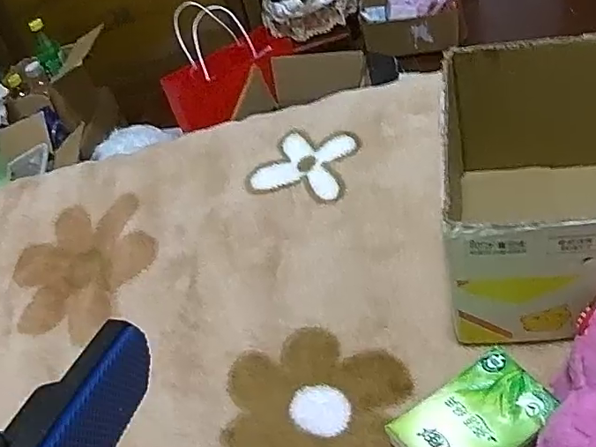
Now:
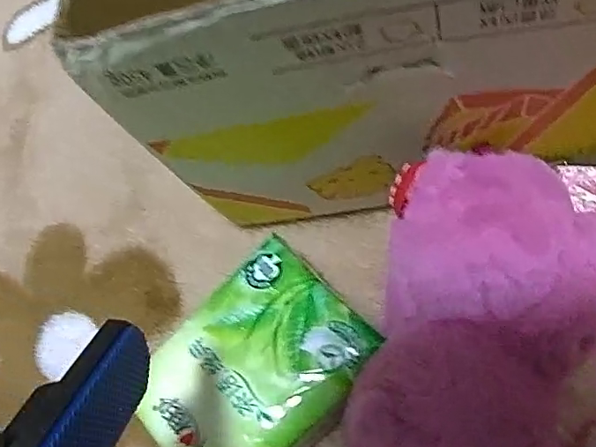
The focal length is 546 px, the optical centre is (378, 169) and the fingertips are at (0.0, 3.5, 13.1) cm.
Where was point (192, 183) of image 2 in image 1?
[460, 309]
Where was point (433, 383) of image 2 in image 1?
[592, 424]
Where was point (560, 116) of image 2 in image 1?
out of view
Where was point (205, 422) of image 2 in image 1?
[455, 442]
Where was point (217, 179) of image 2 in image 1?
[477, 308]
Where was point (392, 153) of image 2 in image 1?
[575, 304]
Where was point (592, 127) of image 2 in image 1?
out of view
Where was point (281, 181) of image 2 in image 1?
[509, 314]
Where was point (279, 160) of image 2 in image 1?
[517, 300]
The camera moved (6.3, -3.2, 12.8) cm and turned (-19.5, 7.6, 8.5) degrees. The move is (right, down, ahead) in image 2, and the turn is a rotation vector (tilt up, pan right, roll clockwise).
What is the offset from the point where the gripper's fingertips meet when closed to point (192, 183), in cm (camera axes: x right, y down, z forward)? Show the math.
Match in image 1: (460, 309)
Lens distortion: small
With the camera's turn undone = (460, 309) rotated by (19.5, -7.6, -8.5) degrees = (391, 112)
Parallax in x = 391 − 192 = 199 px
Pixels from centre = 391 − 378 = 13 px
Depth = (focal length × move right − pixels from centre × move ahead) ÷ parallax = (546 × 6.3 − 13 × 12.8) ÷ 199 = (3439.8 − 166.4) ÷ 199 = 3273.4 ÷ 199 = 16.4 cm
Right of the camera ≈ -5.8 cm
Down from the camera ≈ 0.5 cm
Offset = (right, down, depth) − fingertips = (-5.8, 0.5, 16.4) − (0.0, 3.5, 13.1) = (-5.8, -3.0, 3.3) cm
Between the fingers? no
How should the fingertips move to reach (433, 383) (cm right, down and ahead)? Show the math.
Match in image 1: (592, 424)
Lens distortion: too large to triangulate
Estimated depth ≈ 11.7 cm
Right of the camera ≈ 1.2 cm
Down from the camera ≈ 4.9 cm
Offset = (right, down, depth) − fingertips = (1.2, 4.9, 11.7) − (0.0, 3.5, 13.1) = (1.2, 1.4, -1.4) cm
Between the fingers? yes
